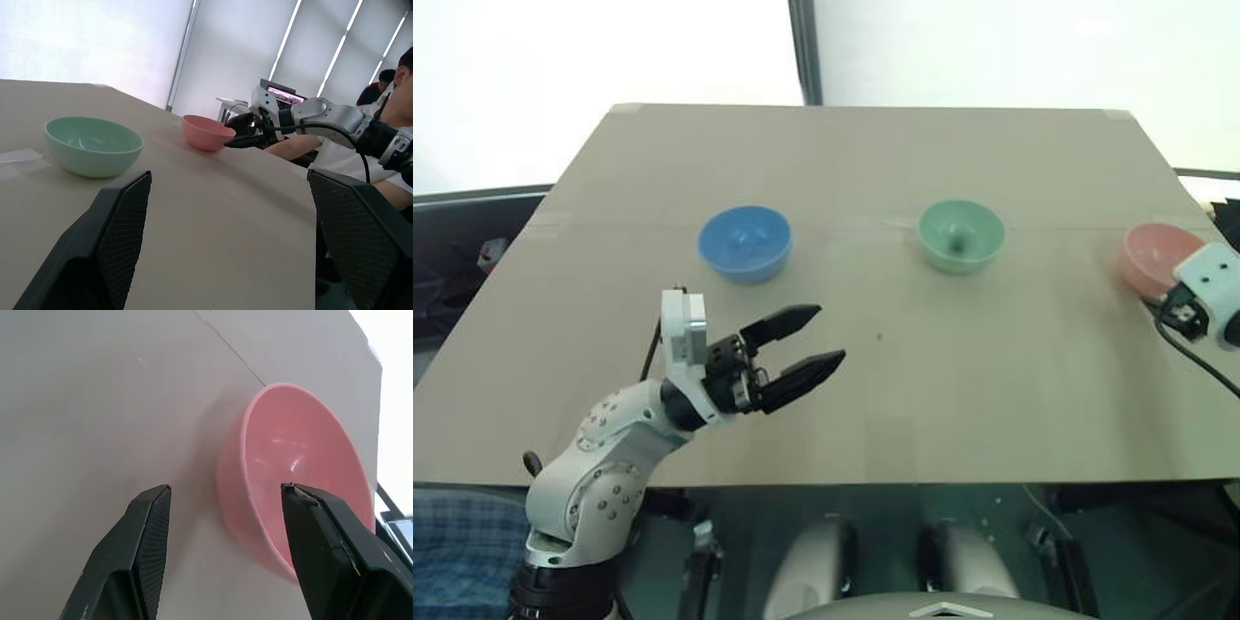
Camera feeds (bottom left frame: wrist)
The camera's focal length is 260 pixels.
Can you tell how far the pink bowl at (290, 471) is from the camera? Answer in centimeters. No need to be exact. ~24 cm.
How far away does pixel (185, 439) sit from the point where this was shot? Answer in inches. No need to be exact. ~8 in.
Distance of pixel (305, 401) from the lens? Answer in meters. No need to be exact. ~0.21 m.
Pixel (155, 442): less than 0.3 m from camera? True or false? True.
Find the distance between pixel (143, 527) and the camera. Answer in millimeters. ~68 mm.
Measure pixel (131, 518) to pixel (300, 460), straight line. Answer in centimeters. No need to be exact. ~20 cm.
